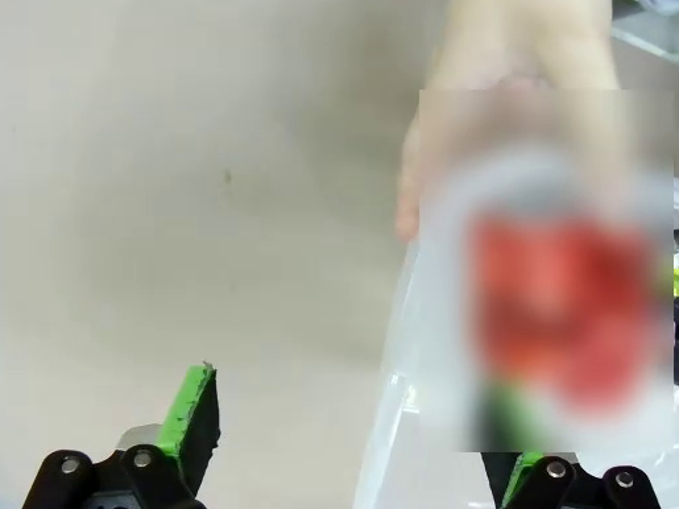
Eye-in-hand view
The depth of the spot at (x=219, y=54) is 12.7 inches.
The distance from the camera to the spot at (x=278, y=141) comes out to 13.6 inches.
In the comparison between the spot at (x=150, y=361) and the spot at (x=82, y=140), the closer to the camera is the spot at (x=82, y=140).
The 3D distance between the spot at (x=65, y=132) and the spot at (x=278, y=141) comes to 6.8 inches.
